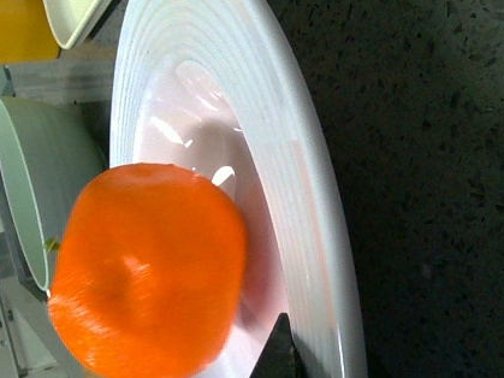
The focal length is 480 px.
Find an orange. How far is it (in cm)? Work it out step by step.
Position in the image: (150, 266)
Opposite edges: (57, 255), (239, 292)
Size in the image = √((239 − 57)² + (292 − 255)²) = 186 px
Physical size ≈ 5.4 cm
Distance from the camera = focal length × physical size ÷ size in the image = 480 × 5.4 ÷ 186 = 13.9 cm
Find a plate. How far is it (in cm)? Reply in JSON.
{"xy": [212, 99], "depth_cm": 15.9}
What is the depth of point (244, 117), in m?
0.099
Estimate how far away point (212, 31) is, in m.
0.112
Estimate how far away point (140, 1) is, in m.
0.151
